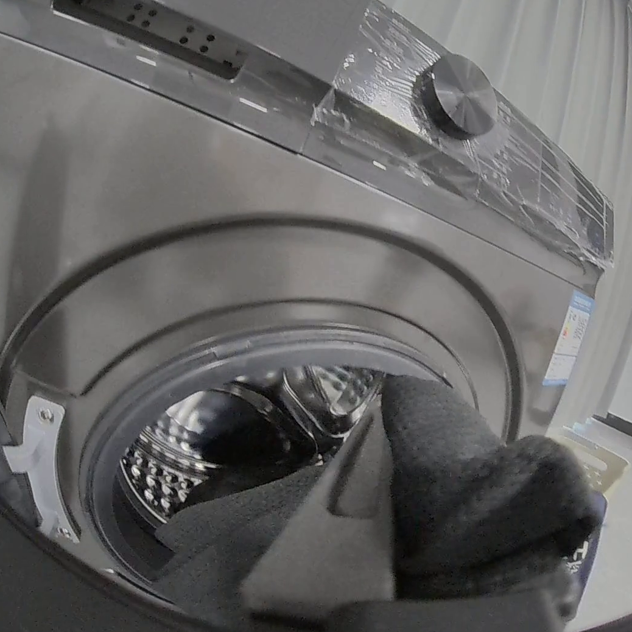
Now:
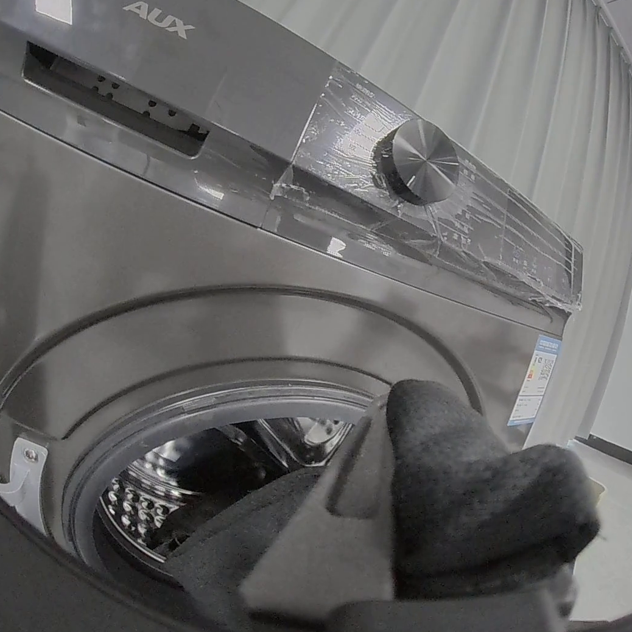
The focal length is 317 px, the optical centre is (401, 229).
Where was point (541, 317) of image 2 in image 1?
[576, 270]
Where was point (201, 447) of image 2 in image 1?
[224, 421]
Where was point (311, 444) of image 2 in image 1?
[336, 414]
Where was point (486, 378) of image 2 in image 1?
[523, 330]
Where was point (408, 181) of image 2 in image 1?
[450, 111]
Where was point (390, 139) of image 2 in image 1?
[428, 72]
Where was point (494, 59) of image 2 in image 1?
[511, 28]
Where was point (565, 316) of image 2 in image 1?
[599, 272]
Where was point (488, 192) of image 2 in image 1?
[524, 136]
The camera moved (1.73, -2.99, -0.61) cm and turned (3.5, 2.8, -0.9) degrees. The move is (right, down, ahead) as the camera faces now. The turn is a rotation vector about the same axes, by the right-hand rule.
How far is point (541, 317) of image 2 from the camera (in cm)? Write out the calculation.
In image 1: (576, 270)
Lens distortion: too large to triangulate
Depth by eye ≈ 32.6 cm
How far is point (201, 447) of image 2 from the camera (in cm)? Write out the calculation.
In image 1: (224, 421)
Lens distortion: too large to triangulate
Depth by eye ≈ 39.3 cm
